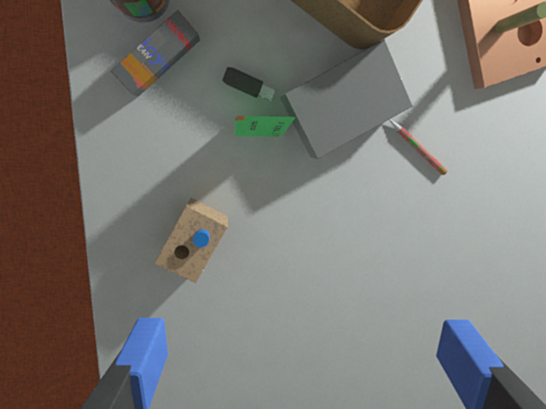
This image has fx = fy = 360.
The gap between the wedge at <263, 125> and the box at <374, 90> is 0.4 inches.
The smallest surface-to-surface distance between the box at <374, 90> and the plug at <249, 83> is 0.3 inches.
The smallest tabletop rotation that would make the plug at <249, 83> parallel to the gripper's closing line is 22 deg.
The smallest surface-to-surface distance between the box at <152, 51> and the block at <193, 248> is 4.7 inches.
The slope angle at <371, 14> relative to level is 0 deg.
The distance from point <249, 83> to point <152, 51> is 3.9 inches.
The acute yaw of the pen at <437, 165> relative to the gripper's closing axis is 39 deg.
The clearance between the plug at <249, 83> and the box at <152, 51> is 1.5 inches.
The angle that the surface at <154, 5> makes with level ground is 90 deg.
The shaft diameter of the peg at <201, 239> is 0.6 inches.
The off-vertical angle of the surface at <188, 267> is 90 deg.
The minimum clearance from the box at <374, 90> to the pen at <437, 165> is 0.2 inches.
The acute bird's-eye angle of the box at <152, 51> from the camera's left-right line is 41 deg.
